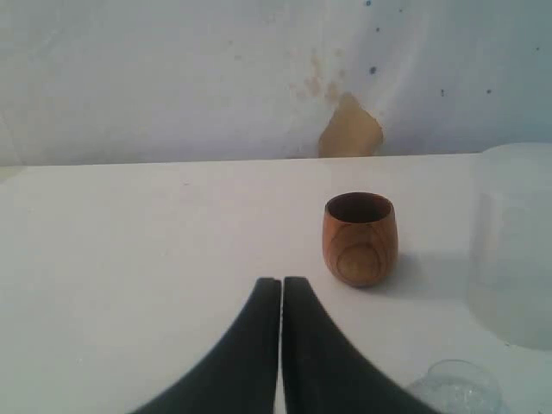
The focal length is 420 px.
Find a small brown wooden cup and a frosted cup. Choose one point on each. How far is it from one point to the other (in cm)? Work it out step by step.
Small brown wooden cup: pixel (359, 235), depth ≈ 39.4 cm
Frosted cup: pixel (511, 276), depth ≈ 41.6 cm
Gap in the image plane ≈ 15.6 cm
Depth gap = 41.6 - 39.4 = 2.2 cm
Straight-line distance = √(gap in the image plane² + depth gap²) = √(15.6² + 2.2²) = 15.8 cm
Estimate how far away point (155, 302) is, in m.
0.436
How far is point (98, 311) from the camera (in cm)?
43.0
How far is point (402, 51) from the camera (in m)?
0.717
